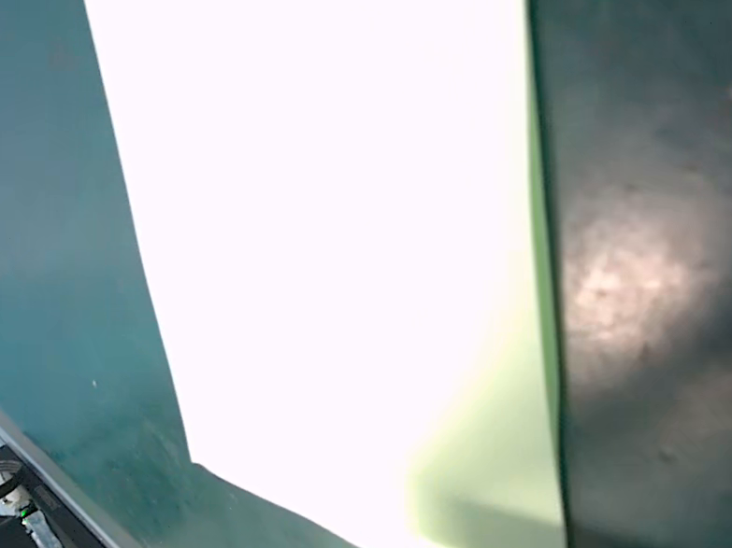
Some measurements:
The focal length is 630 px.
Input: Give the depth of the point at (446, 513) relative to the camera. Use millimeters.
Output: I'd estimate 105 mm.
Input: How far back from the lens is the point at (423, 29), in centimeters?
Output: It's about 7.3 cm away.
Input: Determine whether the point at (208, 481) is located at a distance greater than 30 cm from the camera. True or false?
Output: False.
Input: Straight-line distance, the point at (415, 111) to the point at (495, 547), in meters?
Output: Approximately 0.065 m.
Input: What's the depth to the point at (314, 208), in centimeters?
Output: It's about 10.1 cm away.
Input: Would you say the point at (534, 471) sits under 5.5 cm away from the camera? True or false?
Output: False.
